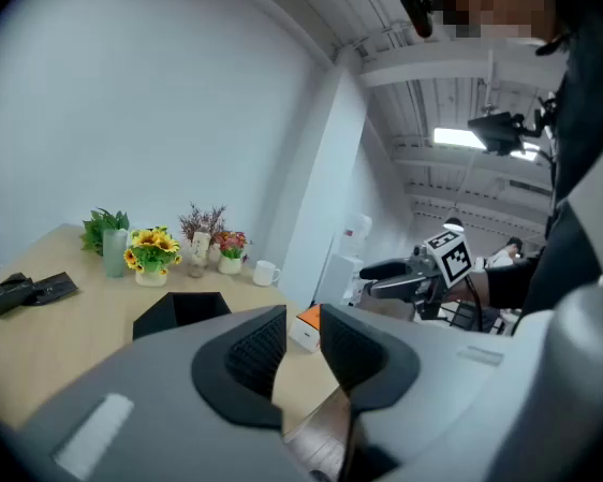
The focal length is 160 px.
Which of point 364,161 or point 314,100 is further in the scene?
point 364,161

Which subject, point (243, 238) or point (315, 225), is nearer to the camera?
point (243, 238)

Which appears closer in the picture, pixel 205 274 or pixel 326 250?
pixel 205 274

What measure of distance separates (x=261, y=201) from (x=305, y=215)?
1.134ft

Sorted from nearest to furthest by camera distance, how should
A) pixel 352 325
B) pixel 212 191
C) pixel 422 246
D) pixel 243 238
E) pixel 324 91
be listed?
pixel 352 325 < pixel 422 246 < pixel 243 238 < pixel 212 191 < pixel 324 91

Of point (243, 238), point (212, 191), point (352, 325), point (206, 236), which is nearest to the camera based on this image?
point (352, 325)

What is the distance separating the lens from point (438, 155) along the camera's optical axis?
2154 mm

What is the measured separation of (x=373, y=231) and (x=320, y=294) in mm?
1759

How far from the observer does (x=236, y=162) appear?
37.11 inches

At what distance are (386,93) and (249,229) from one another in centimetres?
244.2

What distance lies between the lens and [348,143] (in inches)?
50.70

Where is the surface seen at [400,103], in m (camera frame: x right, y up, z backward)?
(1.379, 1.880, -1.578)

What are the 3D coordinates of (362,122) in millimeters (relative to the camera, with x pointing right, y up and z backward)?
(620, 1197, -1350)

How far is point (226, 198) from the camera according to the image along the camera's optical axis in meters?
0.98

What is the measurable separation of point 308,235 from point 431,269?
41.02 inches

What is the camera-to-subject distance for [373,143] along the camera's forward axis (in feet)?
6.97

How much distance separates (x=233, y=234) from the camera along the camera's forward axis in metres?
0.69

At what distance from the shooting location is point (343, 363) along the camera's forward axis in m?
0.09

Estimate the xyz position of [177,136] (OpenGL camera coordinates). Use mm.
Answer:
(-681, 556, -654)

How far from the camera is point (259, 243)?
4.160 feet

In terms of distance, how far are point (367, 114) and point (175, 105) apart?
2136 mm

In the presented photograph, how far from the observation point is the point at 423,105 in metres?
1.44

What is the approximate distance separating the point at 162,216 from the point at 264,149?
79.3 cm
